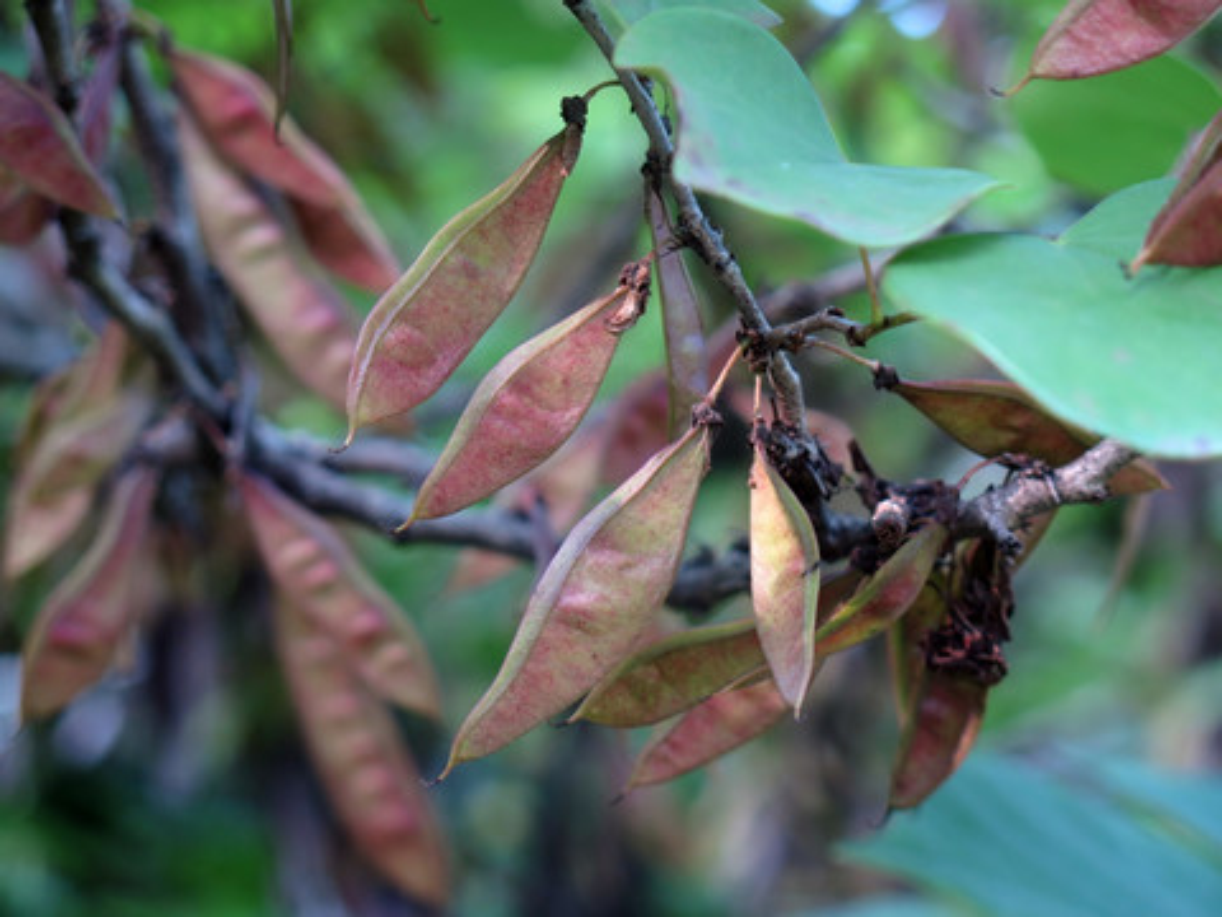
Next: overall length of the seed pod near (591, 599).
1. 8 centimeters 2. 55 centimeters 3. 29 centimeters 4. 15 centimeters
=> 1
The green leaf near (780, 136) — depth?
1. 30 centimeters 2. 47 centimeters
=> 1
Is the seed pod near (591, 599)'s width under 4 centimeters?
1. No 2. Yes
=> 2
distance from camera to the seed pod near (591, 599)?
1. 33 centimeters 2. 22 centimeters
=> 1
